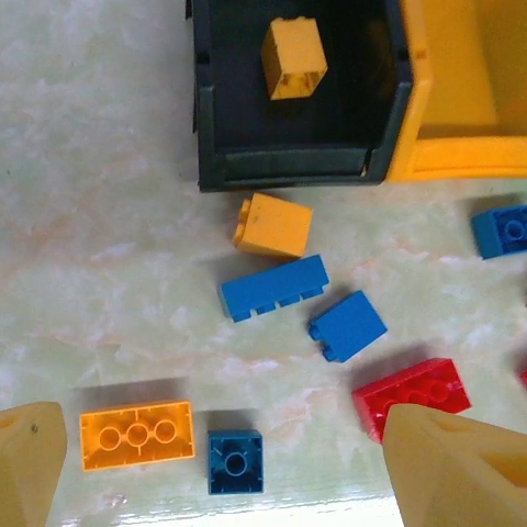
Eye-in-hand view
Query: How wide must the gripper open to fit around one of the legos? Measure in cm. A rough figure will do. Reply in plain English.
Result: About 3 centimetres across.
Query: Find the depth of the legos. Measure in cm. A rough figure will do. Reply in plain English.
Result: About 25 centimetres.
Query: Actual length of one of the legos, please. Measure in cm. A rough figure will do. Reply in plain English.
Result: It's 6 centimetres long.
